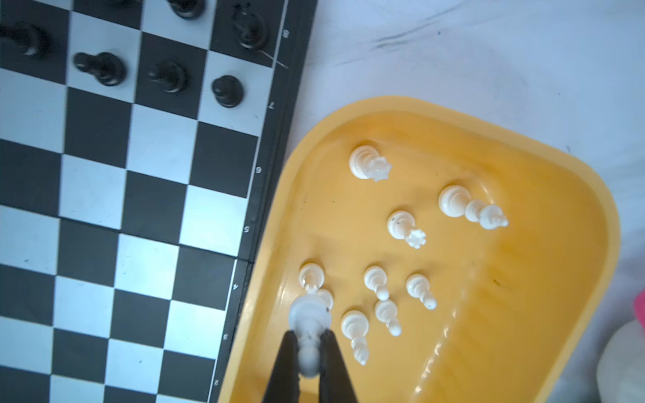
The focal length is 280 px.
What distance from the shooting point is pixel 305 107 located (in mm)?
172

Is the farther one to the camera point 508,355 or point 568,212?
point 508,355

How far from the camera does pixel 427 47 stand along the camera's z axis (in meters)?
0.170

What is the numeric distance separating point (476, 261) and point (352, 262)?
0.088 m

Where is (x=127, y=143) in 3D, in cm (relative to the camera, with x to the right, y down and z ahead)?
(-11.1, -3.1, 14.9)

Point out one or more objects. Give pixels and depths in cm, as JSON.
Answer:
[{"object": "pawn", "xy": [308, 322], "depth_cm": 9.5}]

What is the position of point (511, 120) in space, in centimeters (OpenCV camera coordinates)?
(12.3, -5.0, 18.5)

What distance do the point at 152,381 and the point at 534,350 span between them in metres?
0.238

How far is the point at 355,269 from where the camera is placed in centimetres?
19.9

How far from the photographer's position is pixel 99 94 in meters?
0.142

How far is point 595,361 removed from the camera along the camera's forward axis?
0.239m

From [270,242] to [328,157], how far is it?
0.076 m

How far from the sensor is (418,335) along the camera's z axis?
0.216 m

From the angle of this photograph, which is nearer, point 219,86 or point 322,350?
point 322,350

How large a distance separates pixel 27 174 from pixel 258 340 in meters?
0.174

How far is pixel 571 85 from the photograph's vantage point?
183 mm

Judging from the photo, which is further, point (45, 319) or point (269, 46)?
point (45, 319)

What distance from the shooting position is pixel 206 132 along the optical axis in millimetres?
152
